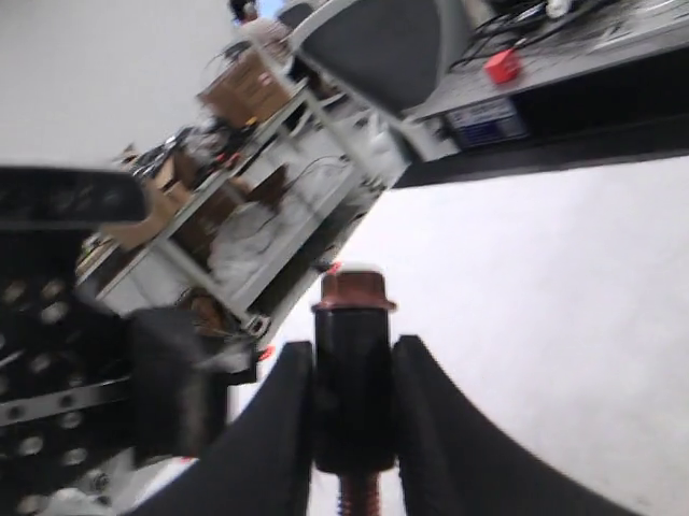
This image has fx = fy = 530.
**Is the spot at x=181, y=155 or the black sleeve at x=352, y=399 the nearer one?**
black sleeve at x=352, y=399

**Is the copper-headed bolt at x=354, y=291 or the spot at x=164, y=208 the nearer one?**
copper-headed bolt at x=354, y=291

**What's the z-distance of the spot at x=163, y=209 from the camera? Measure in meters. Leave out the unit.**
1.976

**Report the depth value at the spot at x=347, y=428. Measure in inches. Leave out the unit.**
4.2

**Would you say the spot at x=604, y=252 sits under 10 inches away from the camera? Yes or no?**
No

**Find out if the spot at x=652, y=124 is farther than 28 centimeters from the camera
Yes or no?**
Yes

